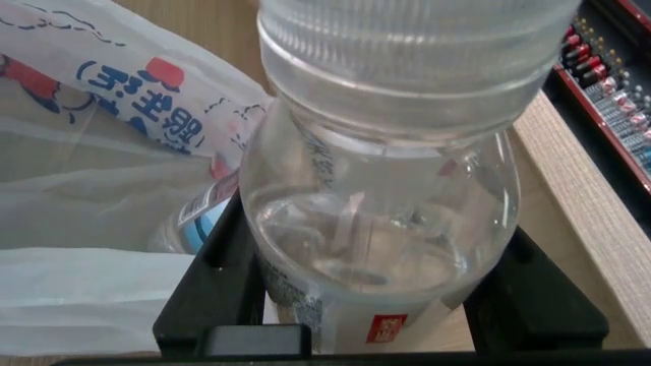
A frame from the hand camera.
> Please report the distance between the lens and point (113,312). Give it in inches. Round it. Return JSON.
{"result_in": 7}
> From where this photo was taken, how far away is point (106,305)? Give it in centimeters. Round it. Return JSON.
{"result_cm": 17}
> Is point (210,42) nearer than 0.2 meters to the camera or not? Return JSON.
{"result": false}
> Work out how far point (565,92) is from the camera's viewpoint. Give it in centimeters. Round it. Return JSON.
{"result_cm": 112}
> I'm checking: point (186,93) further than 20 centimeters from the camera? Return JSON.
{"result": true}
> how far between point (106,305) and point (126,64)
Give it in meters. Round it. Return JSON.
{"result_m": 0.17}
